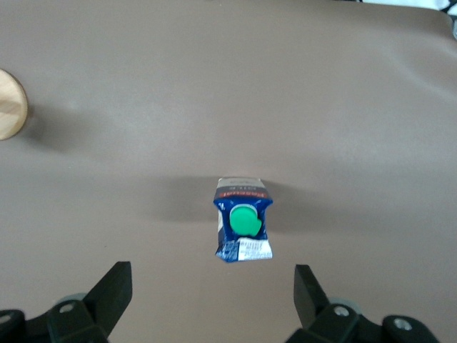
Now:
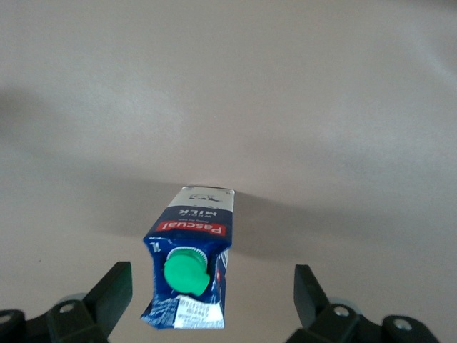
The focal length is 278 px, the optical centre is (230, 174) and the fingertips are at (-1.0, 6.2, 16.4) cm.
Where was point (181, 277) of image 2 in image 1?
[241, 224]
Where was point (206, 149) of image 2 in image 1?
[237, 148]
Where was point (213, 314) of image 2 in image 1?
[265, 248]
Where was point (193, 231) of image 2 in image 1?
[245, 196]
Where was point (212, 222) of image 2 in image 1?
[255, 192]
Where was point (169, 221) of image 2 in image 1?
[226, 192]
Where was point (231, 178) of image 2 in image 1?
[257, 169]
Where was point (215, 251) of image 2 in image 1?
[262, 208]
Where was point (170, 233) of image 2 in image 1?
[230, 197]
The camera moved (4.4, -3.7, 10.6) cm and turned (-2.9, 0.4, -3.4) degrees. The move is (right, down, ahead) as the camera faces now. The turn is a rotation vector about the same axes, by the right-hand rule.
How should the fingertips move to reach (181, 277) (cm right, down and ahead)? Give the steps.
In image 1: (241, 224)
Lens distortion: small
Corrected for the turn = (241, 224) rotated by (2.9, -0.4, 3.4) degrees = (236, 210)
Shift in y = 210 − 277 = -67 px
Pixels from centre = 210 − 174 = 36 px
Depth = (focal length × move down − pixels from centre × move ahead) / shift = (278 × (-3.7) − 36 × 10.6) / (-67) = (-1028.6 − 381.6) / (-67) = -1410.2 / (-67) = 21.0 cm
Right of the camera = (x − centre x) × depth / focal length = (181 − 230) × 21.0 / 278 = -3.7 cm
Down from the camera = (y − centre y) × depth / focal length = (277 − 174) × 21.0 / 278 = 7.8 cm
Offset = (right, down, depth) − fingertips = (-3.7, 7.8, 21.0) − (-1.0, 6.2, 16.4) = (-2.7, 1.6, 4.6) cm
If I closed now, would that point be between the fingertips? no
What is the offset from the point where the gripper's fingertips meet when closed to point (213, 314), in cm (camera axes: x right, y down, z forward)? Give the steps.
In image 1: (265, 248)
Lens distortion: small
Corrected for the turn = (265, 248) rotated by (2.9, -0.4, 3.4) degrees = (259, 235)
Shift in y = 235 − 314 = -79 px
Pixels from centre = 235 − 174 = 61 px
Depth = (focal length × move down − pixels from centre × move ahead) / shift = (278 × (-3.7) − 61 × 10.6) / (-79) = (-1028.6 − 646.6) / (-79) = -1675.2 / (-79) = 21.2 cm
Right of the camera = (x − centre x) × depth / focal length = (213 − 230) × 21.2 / 278 = -1.3 cm
Down from the camera = (y − centre y) × depth / focal length = (314 − 174) × 21.2 / 278 = 10.7 cm
Offset = (right, down, depth) − fingertips = (-1.3, 10.7, 21.2) − (-1.0, 6.2, 16.4) = (-0.3, 4.5, 4.8) cm
If I closed now, would that point be between the fingertips? no
